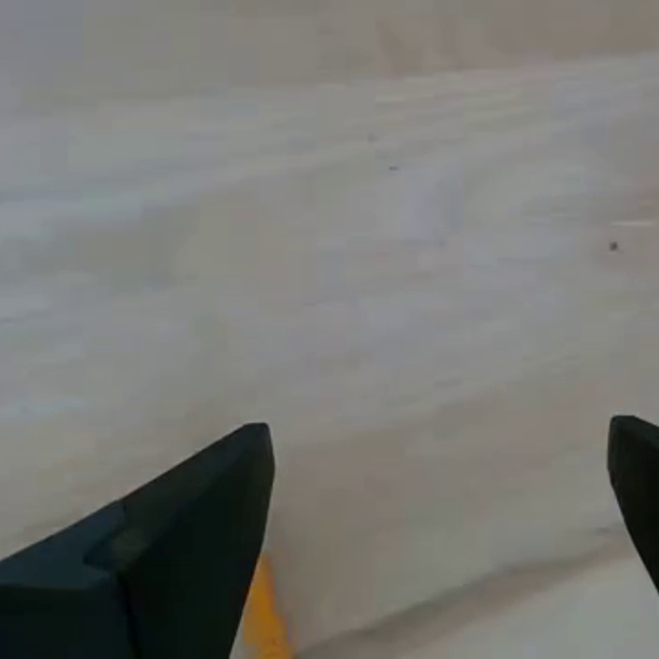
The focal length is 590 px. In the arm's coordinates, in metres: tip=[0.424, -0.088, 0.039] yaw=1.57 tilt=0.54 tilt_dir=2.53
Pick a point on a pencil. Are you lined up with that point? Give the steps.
Pencil: at (262, 621)
Where the gripper would land: (364, 424)
Offset right in the image ≈ -0.025 m
Offset up in the image ≈ -0.045 m
Image right, in the arm's axes = (cos(yaw), sin(yaw)) = (cos(1.57), sin(1.57)) = (0.001, 1.000)
Image up, in the arm's axes = (-sin(yaw), cos(yaw)) = (-1.000, 0.001)
Move = offset right × image right + offset up × image up = -0.025 × (0.001, 1.000) + (-0.045) × (-1.000, 0.001) = (0.045, -0.025) m
Goal = tip + move = (0.424, -0.088) + (0.045, -0.025) = (0.469, -0.113) m
Distance to move = √(0.045² + (-0.025)²) = 0.051 m
Lined up (within 0.02 m)? 0.051 ≥ 0.02, so no
